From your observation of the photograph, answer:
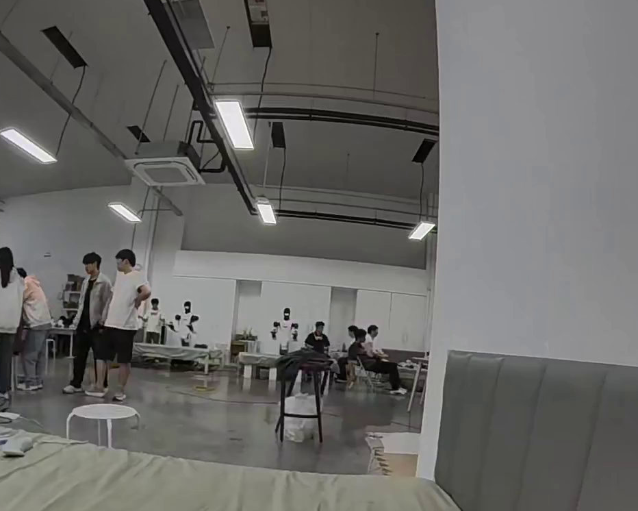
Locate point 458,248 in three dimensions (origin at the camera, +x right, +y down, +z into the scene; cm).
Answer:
(48.8, -4.1, 133.4)

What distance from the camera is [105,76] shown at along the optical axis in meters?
5.982

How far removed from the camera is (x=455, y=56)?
155.9 cm

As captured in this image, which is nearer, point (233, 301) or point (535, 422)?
point (535, 422)

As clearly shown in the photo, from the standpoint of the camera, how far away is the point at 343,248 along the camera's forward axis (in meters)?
7.961

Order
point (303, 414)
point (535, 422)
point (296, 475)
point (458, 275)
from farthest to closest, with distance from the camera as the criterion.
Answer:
point (303, 414) > point (458, 275) > point (296, 475) > point (535, 422)

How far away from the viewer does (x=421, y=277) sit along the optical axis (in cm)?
766.5

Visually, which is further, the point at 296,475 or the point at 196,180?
the point at 196,180

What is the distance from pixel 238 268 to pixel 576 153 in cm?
731.3

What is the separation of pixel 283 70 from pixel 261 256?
3.562m

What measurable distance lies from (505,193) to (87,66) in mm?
7220

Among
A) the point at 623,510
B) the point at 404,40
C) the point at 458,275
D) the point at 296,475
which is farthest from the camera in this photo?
the point at 404,40

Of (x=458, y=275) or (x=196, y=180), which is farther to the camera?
(x=196, y=180)

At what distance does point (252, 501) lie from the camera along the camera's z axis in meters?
0.723

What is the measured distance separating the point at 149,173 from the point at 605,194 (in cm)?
629.3

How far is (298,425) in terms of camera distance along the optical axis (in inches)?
115.35

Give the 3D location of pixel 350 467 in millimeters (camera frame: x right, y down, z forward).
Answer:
(222, 1456, 2411)

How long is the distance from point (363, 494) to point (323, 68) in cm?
635.8

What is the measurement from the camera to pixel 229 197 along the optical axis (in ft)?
27.243

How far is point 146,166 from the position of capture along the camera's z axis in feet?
18.470

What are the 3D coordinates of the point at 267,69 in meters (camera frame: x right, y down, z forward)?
(-0.835, -3.116, 6.100)

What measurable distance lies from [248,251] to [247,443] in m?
5.424

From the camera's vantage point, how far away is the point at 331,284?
757.1cm
